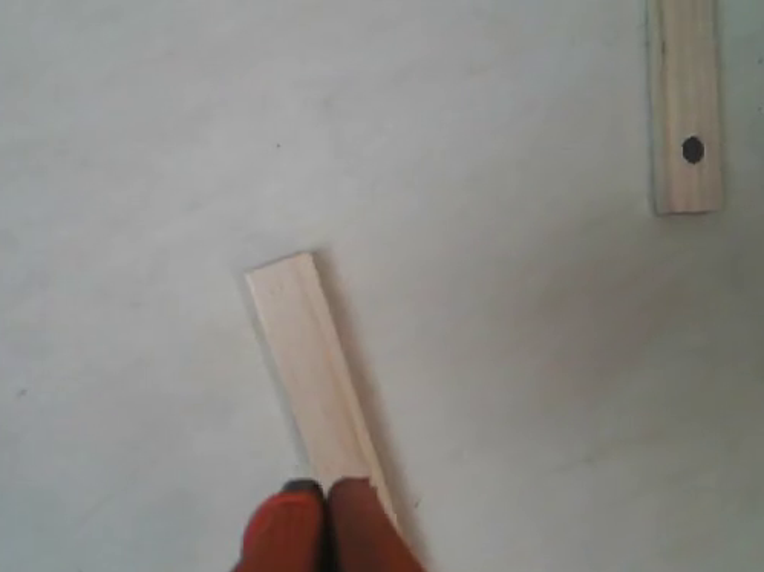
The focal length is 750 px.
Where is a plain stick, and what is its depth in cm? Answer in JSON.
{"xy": [311, 358], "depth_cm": 19.5}
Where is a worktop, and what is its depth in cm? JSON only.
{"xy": [63, 230], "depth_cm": 18.1}
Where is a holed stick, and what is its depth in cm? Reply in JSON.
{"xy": [685, 92], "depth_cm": 21.1}
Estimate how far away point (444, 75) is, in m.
0.201
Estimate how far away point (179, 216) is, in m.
0.187
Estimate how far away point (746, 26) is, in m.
0.218
